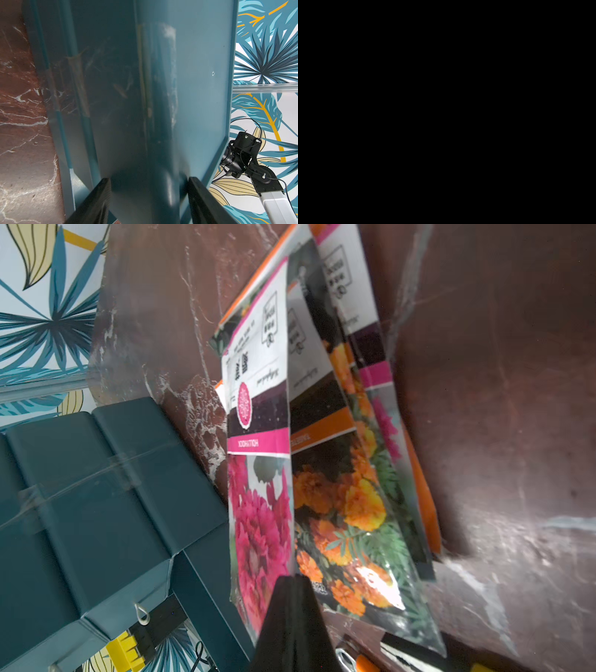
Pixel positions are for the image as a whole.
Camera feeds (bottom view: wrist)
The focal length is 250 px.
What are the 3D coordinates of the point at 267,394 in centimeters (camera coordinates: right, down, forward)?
(-1.5, -2.4, 11.7)

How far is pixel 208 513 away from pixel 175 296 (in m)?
0.211

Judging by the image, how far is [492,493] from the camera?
0.377 ft

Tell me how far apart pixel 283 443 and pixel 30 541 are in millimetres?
258

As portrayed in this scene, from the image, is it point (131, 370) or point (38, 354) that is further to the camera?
point (38, 354)

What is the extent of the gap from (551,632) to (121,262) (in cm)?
46.5

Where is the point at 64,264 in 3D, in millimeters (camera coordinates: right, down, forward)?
(-337, -246, 347)

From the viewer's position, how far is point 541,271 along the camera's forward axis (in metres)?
0.084

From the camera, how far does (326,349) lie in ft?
0.409

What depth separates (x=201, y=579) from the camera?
250 mm

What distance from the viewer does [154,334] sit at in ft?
0.957

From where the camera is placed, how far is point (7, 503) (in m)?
0.217

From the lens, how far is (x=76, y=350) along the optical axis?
1.886 feet

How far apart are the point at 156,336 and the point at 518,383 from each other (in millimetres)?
334

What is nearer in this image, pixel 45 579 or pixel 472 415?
pixel 472 415

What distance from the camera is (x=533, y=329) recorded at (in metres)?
0.090

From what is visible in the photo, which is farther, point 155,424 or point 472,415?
point 155,424
